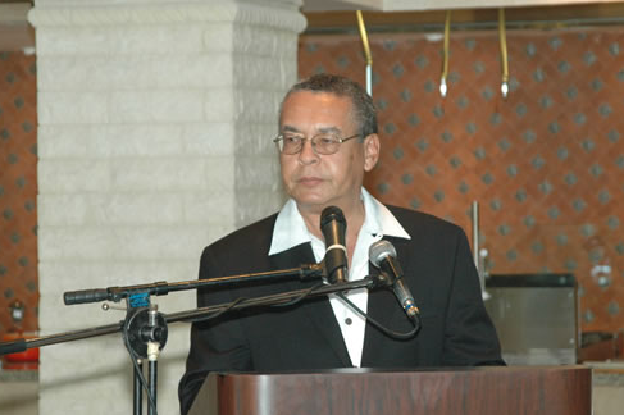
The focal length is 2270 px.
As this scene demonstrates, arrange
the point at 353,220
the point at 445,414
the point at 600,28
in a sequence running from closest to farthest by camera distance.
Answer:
the point at 445,414
the point at 353,220
the point at 600,28

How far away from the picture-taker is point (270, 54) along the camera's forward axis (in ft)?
25.1

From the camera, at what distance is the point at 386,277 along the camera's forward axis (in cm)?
365

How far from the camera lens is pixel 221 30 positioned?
7.31 m

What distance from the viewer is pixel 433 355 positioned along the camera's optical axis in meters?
4.61

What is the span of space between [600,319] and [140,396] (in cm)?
877

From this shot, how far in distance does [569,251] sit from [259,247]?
21.9 ft

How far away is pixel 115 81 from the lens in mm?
7455

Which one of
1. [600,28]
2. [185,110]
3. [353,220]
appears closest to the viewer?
[353,220]

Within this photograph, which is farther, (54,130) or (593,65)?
(593,65)

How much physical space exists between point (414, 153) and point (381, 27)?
820 mm

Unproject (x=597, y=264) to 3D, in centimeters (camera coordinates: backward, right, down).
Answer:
(-1150, 145, 29)

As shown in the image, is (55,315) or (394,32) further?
(394,32)

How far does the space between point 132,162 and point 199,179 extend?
0.81ft

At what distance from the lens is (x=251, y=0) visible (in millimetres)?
7427

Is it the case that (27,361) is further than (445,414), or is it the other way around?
(27,361)

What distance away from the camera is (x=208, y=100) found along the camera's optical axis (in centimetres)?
736

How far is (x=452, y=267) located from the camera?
15.6 ft

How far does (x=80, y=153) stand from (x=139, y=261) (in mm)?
417

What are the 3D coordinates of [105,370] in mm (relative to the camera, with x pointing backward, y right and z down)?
(-7498, -681, 540)

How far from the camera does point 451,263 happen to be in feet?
15.6

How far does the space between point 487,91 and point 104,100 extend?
552 cm

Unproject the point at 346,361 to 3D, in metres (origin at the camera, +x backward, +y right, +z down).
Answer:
(-4.44, 0.07, 0.30)
